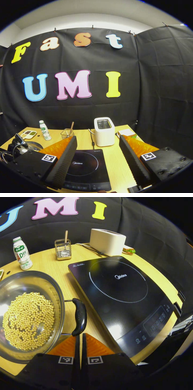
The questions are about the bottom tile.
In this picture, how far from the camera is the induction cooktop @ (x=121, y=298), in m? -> 0.201 m
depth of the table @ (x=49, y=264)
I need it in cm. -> 33.8 cm
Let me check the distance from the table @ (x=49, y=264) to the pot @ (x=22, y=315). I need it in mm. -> 290 mm
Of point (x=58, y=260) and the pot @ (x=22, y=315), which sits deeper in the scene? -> point (x=58, y=260)
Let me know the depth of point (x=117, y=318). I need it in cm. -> 17.0 cm
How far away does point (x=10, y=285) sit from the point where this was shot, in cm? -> 16.9 cm
